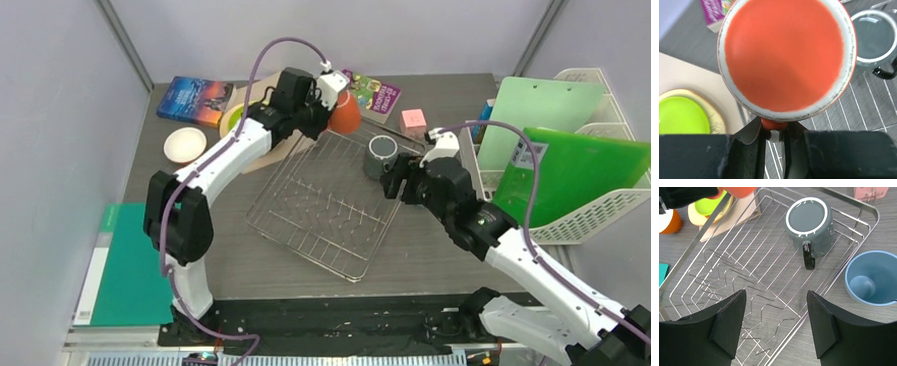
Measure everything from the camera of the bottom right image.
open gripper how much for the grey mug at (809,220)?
Probably around 2.9 inches.
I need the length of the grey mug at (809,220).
About 4.6 inches.
